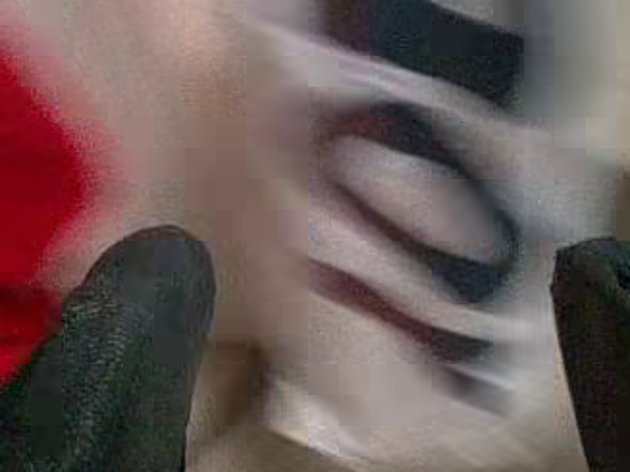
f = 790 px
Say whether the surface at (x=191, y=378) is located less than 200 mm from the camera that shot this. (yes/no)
Yes
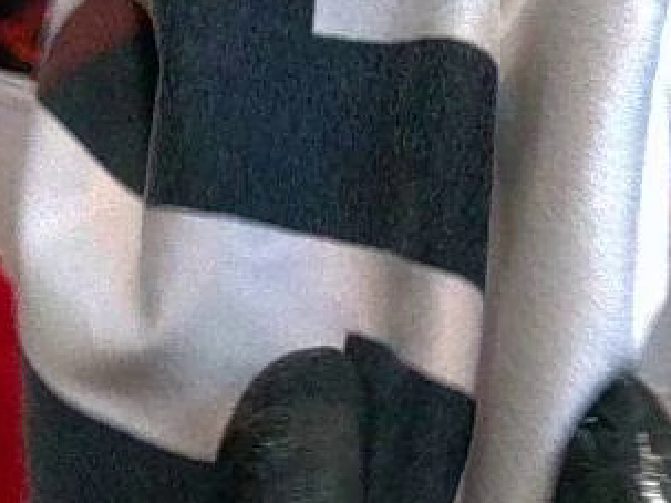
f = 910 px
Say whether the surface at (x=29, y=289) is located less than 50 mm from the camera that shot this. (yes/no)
No
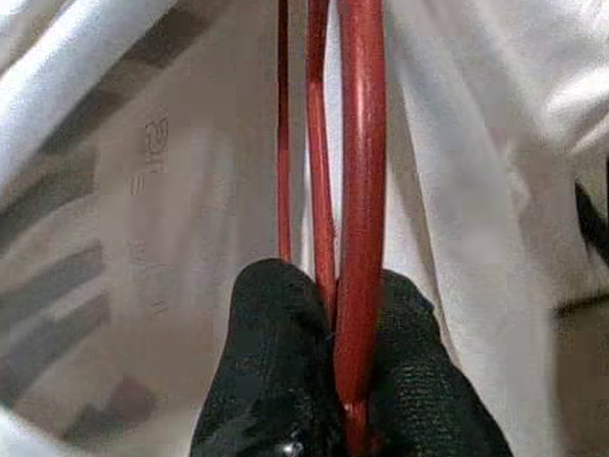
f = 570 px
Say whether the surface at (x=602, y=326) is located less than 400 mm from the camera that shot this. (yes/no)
No
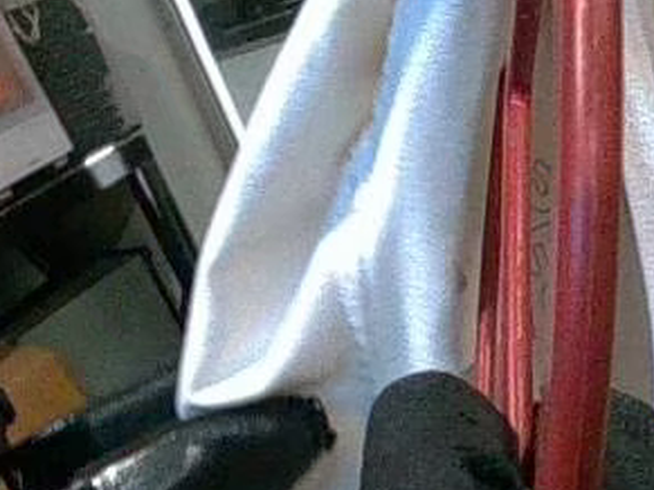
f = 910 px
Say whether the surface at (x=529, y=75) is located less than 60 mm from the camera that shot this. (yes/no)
No
